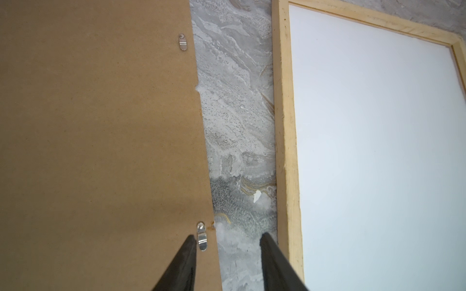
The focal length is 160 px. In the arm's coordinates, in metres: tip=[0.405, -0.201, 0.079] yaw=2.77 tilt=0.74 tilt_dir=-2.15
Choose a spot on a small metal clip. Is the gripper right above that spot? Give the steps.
Small metal clip: pixel (201, 227)
Where the gripper would land: (213, 225)
Offset right in the picture ≈ -0.012 m
Offset up in the picture ≈ -0.002 m
Picture right, in the arm's axes = (cos(yaw), sin(yaw)) = (cos(2.77), sin(2.77)) = (-0.932, 0.363)
Picture up, in the arm's axes = (-sin(yaw), cos(yaw)) = (-0.363, -0.932)
Move = offset right * picture right + offset up * picture up = -0.012 * (-0.932, 0.363) + (-0.002) * (-0.363, -0.932) = (0.012, -0.002) m
Target = tip + move = (0.405, -0.201) + (0.012, -0.002) = (0.417, -0.203) m
Distance to move = sqrt(0.012^2 + (-0.002)^2) = 0.012 m
Lined up (within 0.02 m)? 0.012 < 0.02, so yes
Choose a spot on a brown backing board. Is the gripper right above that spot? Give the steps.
Brown backing board: pixel (105, 185)
Where the gripper would land: (213, 225)
Offset right in the picture ≈ -0.098 m
Offset up in the picture ≈ 0.035 m
Picture right, in the arm's axes = (cos(yaw), sin(yaw)) = (cos(2.77), sin(2.77)) = (-0.932, 0.363)
Picture up, in the arm's axes = (-sin(yaw), cos(yaw)) = (-0.363, -0.932)
Move = offset right * picture right + offset up * picture up = -0.098 * (-0.932, 0.363) + 0.035 * (-0.363, -0.932) = (0.079, -0.068) m
Target = tip + move = (0.405, -0.201) + (0.079, -0.068) = (0.484, -0.269) m
Distance to move = sqrt(0.079^2 + (-0.068)^2) = 0.104 m
Lined up (within 0.02 m)? 0.104 >= 0.02, so no
